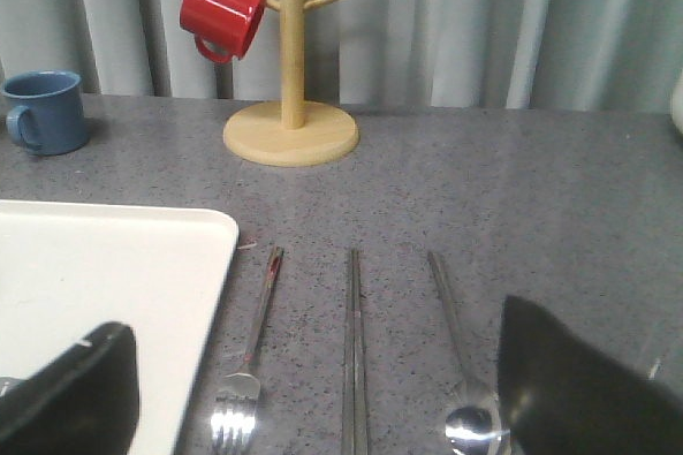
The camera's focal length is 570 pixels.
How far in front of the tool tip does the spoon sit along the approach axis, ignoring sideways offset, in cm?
15.3 centimetres

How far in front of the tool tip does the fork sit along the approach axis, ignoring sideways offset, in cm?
23.2 centimetres

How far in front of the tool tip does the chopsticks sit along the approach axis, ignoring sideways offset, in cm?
19.7 centimetres

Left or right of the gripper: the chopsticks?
right

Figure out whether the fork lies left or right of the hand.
left

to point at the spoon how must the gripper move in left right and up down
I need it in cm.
right: 8.7 centimetres / down: 15.9 centimetres

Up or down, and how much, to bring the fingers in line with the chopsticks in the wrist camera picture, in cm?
down: 14.7 centimetres

